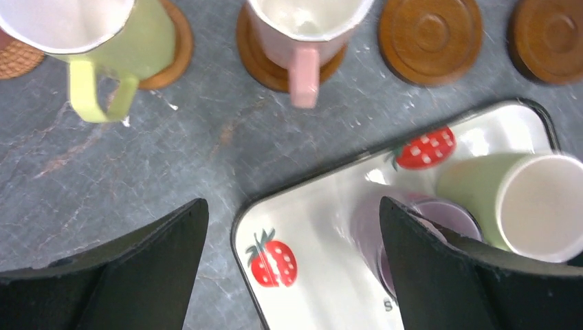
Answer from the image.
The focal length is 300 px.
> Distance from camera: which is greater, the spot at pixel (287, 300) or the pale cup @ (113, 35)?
The spot at pixel (287, 300)
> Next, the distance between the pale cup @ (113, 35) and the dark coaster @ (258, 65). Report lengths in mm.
137 mm
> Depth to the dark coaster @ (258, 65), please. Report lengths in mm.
287 mm
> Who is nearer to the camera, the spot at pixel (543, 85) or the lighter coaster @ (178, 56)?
The lighter coaster @ (178, 56)
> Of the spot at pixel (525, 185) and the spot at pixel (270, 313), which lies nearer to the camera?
The spot at pixel (525, 185)
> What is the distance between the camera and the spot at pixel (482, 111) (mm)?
305 mm
